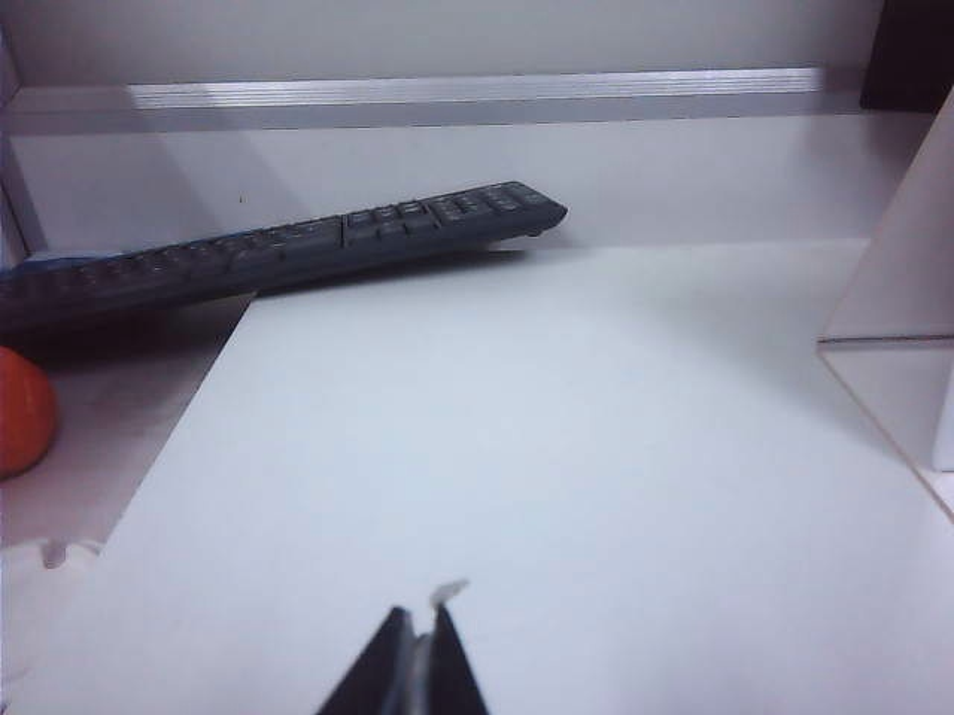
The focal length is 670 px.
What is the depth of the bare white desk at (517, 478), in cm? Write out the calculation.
Actual size ~ 31.3 cm
Edges: (148, 478), (908, 478)
Apparent size = 908 - 148 = 760 px
Depth = focal length * actual size / apparent size = 670 * 31.3 / 760 = 27.6 cm
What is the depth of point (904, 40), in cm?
47.9
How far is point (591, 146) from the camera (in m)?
0.540
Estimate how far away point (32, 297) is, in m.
0.414
